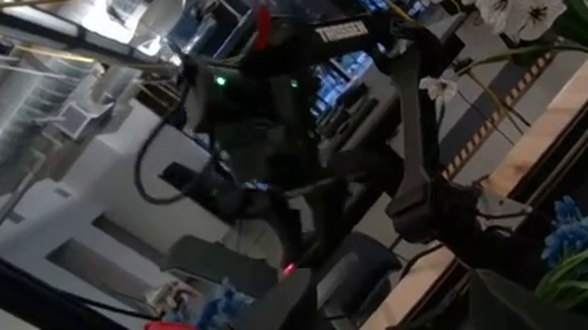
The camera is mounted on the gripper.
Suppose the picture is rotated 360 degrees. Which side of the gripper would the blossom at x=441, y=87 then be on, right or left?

right

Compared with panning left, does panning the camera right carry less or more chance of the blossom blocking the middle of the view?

more

